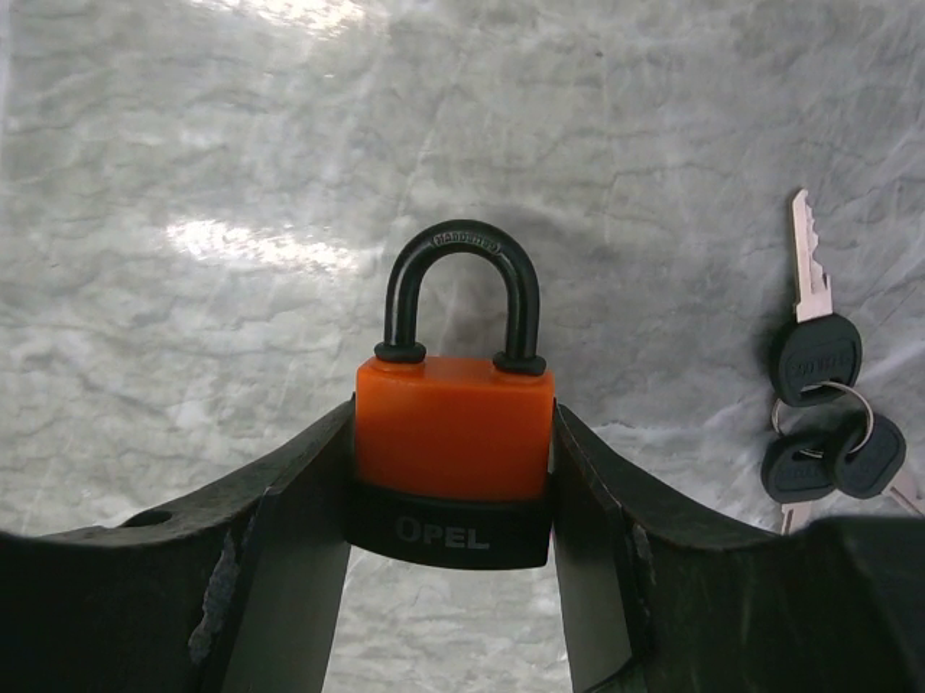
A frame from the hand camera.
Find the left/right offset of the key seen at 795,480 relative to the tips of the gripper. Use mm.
right: 95 millimeters
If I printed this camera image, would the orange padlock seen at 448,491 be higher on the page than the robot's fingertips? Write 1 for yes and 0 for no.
0
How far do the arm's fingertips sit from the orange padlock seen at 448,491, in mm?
29 millimeters
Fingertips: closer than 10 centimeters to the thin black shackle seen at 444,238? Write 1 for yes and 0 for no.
1
